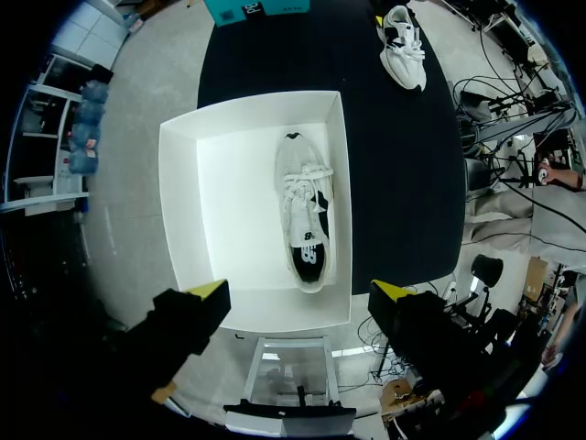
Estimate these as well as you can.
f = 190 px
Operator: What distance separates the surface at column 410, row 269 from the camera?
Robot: 16.5 in
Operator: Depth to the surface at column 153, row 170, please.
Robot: 45.8 in
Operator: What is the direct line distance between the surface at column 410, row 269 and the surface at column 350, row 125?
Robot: 15.0 in
